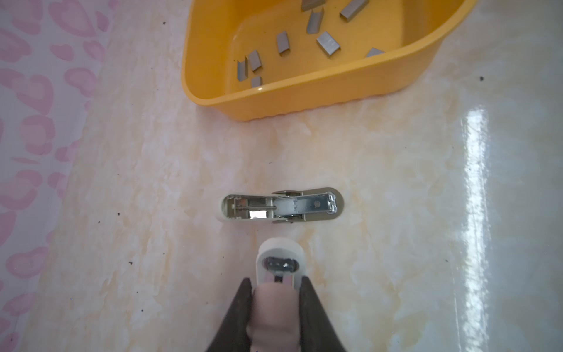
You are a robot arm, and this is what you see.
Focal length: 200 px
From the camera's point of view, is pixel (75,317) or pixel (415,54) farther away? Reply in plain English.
Farther: pixel (75,317)
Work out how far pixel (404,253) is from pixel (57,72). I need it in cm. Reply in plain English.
It's about 67.7 cm.
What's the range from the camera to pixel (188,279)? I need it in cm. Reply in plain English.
Pixel (188,279) sits about 23.9 cm away.
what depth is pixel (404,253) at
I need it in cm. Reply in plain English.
Depth: 15.5 cm.
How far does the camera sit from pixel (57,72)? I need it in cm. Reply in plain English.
Depth: 42.0 cm.
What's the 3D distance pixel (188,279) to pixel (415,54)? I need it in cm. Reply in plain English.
The distance is about 29.6 cm.
